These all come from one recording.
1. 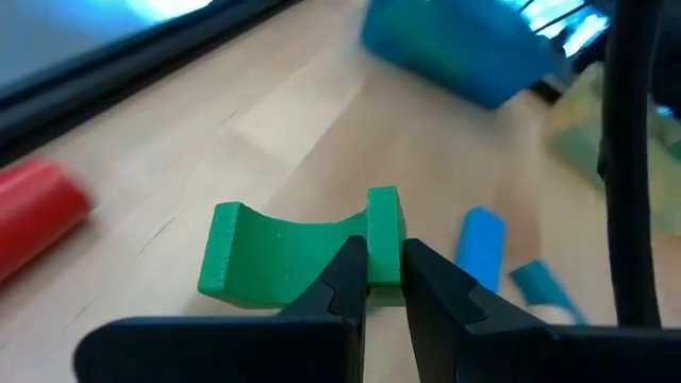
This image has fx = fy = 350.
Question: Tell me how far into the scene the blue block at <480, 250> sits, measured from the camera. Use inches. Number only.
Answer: 8.5

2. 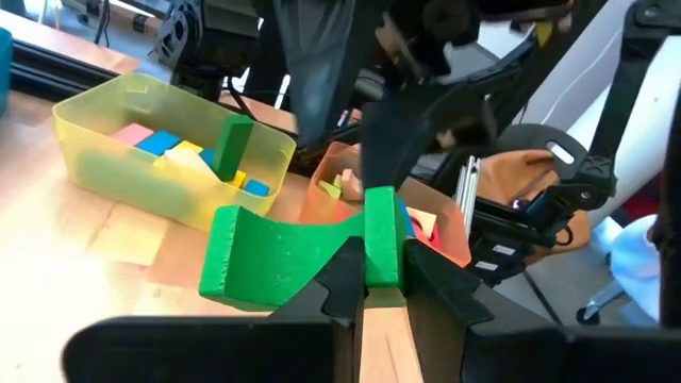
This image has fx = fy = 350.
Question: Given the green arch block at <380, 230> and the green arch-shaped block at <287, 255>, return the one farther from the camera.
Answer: green arch-shaped block

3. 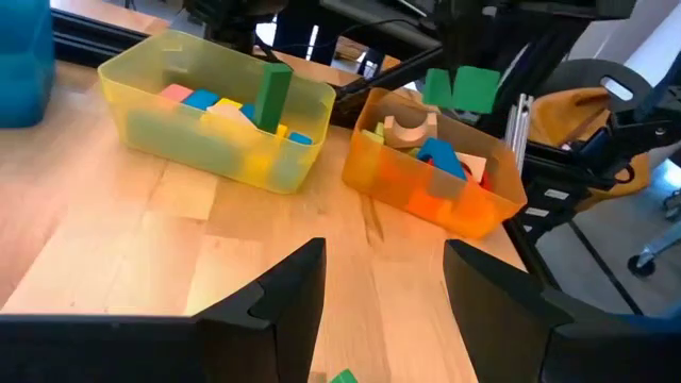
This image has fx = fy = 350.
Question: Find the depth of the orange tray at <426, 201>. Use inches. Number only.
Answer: 14.0

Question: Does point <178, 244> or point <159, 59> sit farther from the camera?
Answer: point <159, 59>

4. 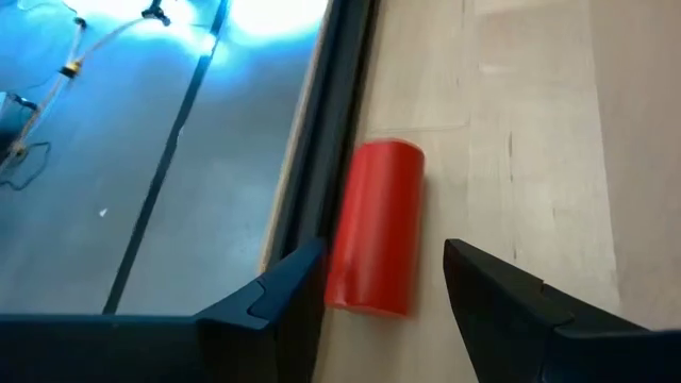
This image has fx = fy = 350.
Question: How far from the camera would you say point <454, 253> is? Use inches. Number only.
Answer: 3.7

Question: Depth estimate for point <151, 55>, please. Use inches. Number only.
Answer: 78.9

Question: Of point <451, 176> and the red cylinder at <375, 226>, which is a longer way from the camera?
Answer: point <451, 176>

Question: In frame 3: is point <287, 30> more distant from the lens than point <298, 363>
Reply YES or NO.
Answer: YES.

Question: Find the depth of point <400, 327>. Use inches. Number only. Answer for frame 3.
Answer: 10.6

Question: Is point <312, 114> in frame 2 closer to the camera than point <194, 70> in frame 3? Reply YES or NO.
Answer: YES.

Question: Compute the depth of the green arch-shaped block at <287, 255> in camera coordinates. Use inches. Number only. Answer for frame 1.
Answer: 4.7

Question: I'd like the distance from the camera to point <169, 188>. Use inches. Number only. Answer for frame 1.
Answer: 6.8

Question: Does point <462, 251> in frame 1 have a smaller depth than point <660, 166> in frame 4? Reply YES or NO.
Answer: NO.

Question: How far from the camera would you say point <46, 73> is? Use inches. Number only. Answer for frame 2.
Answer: 14.5

